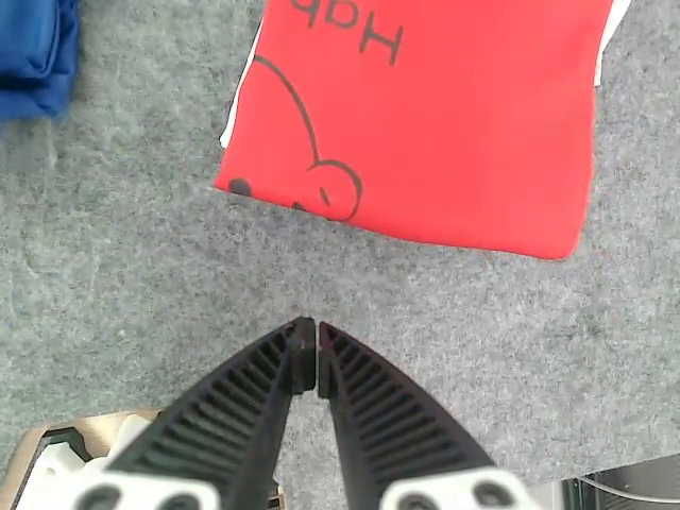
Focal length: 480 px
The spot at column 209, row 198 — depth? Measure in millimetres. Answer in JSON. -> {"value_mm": 248}
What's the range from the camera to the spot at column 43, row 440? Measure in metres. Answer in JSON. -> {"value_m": 0.244}
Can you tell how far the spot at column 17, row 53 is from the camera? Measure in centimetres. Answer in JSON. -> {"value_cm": 20.4}
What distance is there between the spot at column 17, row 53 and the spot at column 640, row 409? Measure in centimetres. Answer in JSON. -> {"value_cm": 40.9}
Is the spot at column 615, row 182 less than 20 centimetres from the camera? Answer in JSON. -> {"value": false}
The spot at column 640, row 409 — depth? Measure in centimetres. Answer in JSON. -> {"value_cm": 32.7}
